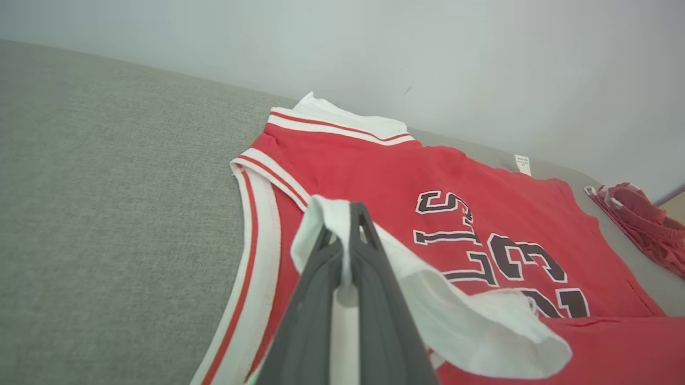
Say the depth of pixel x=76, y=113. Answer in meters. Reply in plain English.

In this image, the depth of pixel x=76, y=113 is roughly 0.195 meters.

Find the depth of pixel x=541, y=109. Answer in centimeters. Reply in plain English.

In this image, the depth of pixel x=541, y=109 is roughly 56.5 centimeters.

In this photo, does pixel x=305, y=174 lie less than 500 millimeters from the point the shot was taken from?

yes

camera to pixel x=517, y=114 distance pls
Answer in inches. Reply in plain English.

From the lens, pixel x=517, y=114 is about 22.2 inches away.

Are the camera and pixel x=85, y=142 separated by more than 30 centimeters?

no

